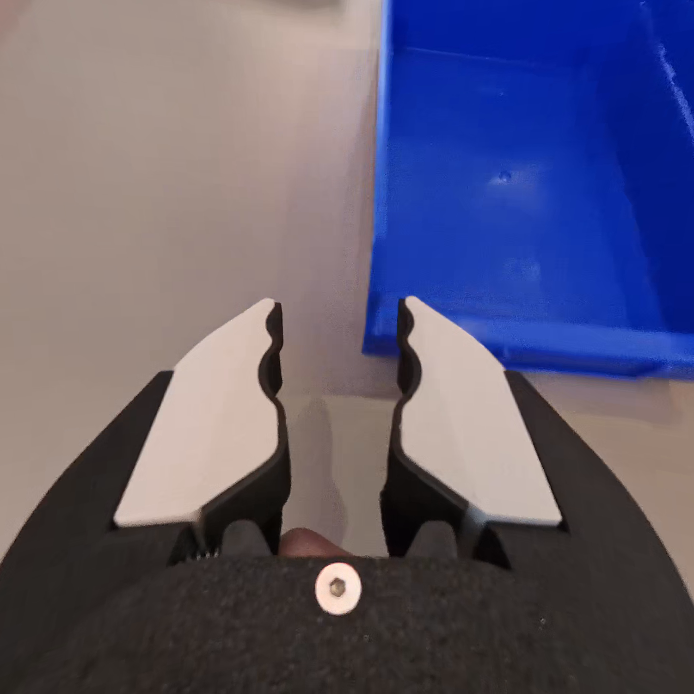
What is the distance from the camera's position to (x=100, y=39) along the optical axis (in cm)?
27.6

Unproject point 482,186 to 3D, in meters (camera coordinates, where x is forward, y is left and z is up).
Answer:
(0.258, -0.096, 0.114)

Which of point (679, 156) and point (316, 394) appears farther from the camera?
point (679, 156)

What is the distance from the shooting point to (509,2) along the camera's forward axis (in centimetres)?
26.9

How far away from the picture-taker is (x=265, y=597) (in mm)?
50

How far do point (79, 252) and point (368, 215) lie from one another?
177mm

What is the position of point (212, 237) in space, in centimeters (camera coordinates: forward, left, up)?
(22.6, 8.2, 6.8)

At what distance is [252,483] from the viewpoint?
6.8 centimetres

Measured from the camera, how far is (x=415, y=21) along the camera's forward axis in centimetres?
28.3

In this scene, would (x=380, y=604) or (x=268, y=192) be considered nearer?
(x=380, y=604)

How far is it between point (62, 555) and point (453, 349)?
89 mm

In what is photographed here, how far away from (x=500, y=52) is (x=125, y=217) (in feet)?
1.062

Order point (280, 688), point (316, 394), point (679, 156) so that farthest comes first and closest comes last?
point (679, 156), point (316, 394), point (280, 688)

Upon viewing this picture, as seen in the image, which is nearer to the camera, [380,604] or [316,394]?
[380,604]

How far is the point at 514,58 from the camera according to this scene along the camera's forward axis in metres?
0.306

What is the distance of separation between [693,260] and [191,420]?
28.3 cm

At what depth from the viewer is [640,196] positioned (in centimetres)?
25.6

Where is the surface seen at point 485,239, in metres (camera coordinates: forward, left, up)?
(0.243, -0.092, 0.072)

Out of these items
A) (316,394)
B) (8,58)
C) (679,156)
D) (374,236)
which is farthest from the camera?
(8,58)

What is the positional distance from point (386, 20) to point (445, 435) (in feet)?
0.630

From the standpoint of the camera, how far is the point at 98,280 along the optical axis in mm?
210

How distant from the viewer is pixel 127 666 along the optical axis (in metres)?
0.044

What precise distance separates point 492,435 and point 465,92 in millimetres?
315
